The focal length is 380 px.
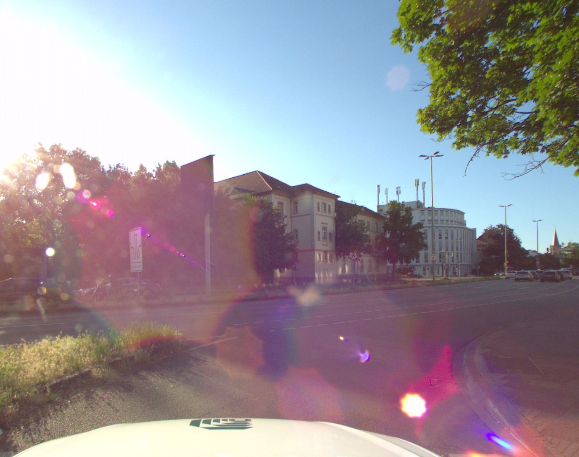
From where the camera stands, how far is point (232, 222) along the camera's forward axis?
4575 centimetres

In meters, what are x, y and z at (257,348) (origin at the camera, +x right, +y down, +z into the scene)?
(-0.69, 2.46, 7.63)

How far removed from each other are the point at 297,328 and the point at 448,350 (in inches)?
150

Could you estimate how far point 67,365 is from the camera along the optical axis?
4862 millimetres

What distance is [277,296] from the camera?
21.5 meters

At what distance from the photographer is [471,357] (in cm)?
701

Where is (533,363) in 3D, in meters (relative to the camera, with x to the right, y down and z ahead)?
(3.74, 2.14, 6.59)

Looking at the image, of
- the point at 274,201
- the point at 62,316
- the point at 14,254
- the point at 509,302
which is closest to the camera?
the point at 62,316

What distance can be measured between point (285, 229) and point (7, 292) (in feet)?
137

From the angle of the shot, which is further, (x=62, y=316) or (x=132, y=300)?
(x=132, y=300)

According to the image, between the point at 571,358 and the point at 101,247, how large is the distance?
110 feet

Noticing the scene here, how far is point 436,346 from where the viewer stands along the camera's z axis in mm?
8617

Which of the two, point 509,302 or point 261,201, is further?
point 261,201

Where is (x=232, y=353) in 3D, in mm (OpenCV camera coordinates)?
(-1139, 2429, 7119)

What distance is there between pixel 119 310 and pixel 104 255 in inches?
843

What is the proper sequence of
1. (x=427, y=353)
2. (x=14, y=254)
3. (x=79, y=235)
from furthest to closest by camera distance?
1. (x=79, y=235)
2. (x=14, y=254)
3. (x=427, y=353)

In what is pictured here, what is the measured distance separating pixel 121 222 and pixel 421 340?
3086cm

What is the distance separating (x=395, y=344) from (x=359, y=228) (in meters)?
48.6

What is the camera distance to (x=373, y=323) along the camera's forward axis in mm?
12024

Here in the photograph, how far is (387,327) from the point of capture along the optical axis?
11.2 metres

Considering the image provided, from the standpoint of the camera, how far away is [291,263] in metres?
47.1

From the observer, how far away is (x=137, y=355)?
607 centimetres

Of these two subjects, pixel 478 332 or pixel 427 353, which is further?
pixel 478 332
